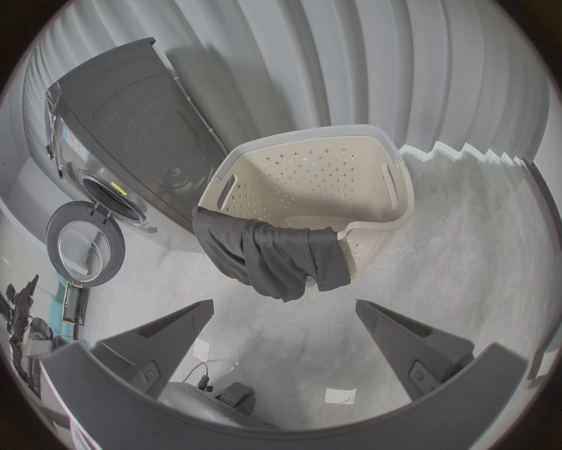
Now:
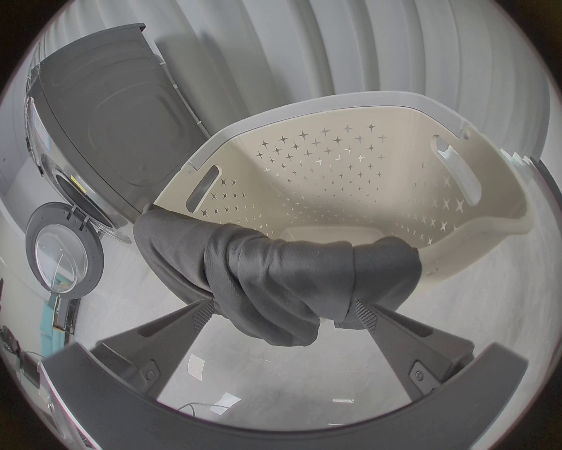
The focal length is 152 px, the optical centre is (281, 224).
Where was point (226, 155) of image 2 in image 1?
[240, 166]
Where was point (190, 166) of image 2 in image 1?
[217, 177]
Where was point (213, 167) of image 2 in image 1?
[232, 176]
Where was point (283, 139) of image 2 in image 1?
[281, 155]
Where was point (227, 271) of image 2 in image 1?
[254, 243]
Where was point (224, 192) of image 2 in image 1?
[239, 193]
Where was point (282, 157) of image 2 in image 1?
[280, 167]
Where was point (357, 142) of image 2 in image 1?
[334, 159]
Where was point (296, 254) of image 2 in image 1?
[286, 233]
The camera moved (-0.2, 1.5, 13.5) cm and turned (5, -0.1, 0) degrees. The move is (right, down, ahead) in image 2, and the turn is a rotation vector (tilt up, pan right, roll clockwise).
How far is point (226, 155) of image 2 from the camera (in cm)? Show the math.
Same point in image 1: (240, 166)
Lens distortion: too large to triangulate
Depth by eye ≈ 29.1 cm
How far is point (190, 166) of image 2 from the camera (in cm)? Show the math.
Same point in image 1: (217, 177)
Lens distortion: too large to triangulate
Depth by eye ≈ 23.0 cm
